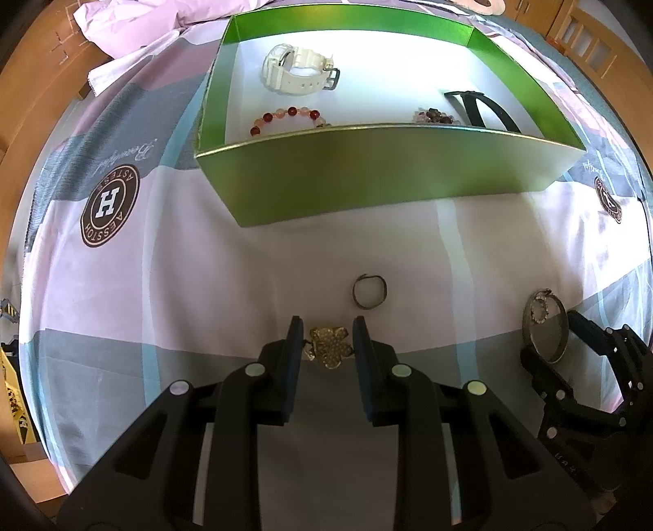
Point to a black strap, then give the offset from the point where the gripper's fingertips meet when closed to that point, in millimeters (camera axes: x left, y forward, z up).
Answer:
(473,110), offset (-140, 47, 176)

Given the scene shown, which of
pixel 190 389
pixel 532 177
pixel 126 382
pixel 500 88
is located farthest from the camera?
pixel 500 88

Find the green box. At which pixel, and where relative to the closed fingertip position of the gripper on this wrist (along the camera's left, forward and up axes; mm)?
[380,180], offset (-29, -3, 77)

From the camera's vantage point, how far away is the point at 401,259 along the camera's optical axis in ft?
0.486

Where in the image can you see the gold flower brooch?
(329, 346)

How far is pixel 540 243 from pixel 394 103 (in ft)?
0.585

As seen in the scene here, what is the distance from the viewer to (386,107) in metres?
0.187

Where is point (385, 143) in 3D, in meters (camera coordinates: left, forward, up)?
(-0.026, 0.098, 0.050)

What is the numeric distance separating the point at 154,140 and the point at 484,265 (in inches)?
11.64

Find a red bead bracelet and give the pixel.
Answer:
(285, 118)

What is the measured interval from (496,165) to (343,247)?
0.370ft

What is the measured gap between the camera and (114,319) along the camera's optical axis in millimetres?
129

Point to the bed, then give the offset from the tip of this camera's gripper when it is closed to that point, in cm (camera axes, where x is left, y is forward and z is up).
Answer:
[134,293], offset (13.2, 0.5, 1.1)

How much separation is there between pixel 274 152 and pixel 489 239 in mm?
154

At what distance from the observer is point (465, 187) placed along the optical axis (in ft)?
0.489

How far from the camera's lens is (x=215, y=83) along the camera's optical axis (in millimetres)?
106

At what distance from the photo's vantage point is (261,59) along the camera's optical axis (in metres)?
0.195

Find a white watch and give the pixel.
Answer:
(297, 73)

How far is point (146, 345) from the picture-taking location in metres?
0.127

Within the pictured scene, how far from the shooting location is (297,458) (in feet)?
0.365

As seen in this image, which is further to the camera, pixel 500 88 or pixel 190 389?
pixel 500 88

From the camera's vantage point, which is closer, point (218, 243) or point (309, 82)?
point (218, 243)

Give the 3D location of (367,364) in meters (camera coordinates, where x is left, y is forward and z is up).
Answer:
(-0.014, 0.082, -0.036)
